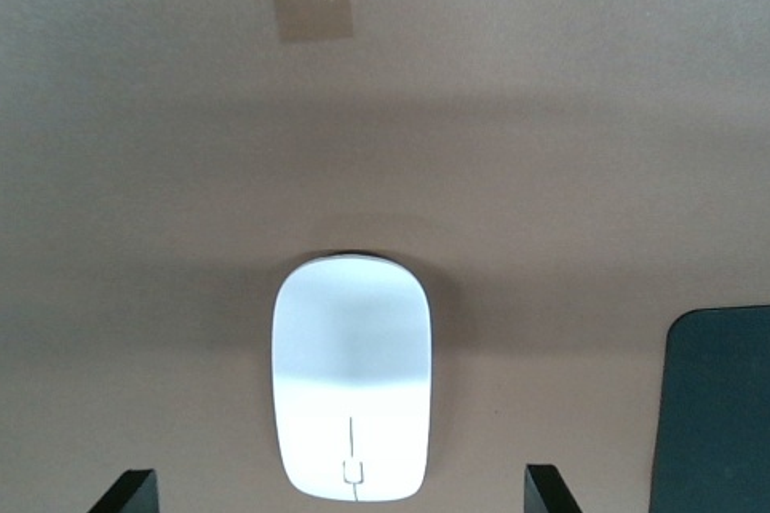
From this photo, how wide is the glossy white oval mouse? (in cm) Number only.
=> 6.1
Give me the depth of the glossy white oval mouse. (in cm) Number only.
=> 23.3
